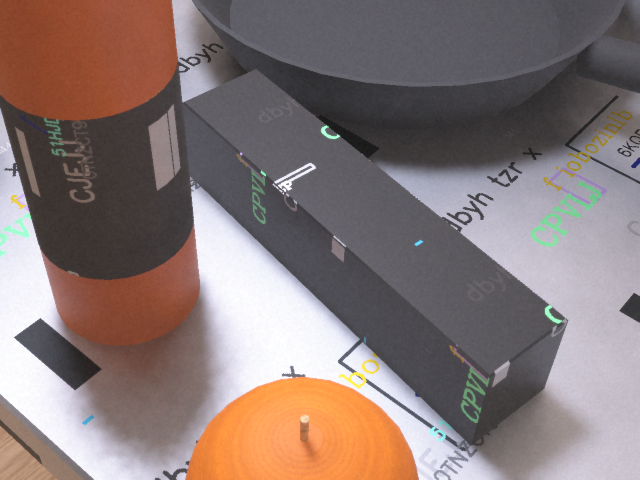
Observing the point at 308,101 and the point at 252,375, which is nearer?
the point at 252,375

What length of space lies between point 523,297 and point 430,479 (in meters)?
0.073

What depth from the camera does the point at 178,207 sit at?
0.341m

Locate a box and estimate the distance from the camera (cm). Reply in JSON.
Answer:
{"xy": [374, 254], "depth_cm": 35.0}

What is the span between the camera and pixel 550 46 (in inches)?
20.25

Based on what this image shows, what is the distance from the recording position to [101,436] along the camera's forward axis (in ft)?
1.131

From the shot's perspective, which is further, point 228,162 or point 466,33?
point 466,33

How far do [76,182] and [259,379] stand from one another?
0.108 meters

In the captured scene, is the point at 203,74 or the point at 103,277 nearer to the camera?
the point at 103,277

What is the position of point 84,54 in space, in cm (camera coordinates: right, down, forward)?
(-6.8, -5.4, 27.3)

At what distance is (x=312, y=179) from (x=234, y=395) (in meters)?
0.091

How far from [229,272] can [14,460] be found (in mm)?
1095

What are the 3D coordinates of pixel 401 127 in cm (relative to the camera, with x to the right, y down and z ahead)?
(4.0, -5.6, 46.6)

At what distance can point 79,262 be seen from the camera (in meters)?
0.338

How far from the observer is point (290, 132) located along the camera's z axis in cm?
39.7

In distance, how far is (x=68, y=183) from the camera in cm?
30.9

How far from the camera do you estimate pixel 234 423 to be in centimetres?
27.8

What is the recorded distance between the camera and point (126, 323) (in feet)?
1.193
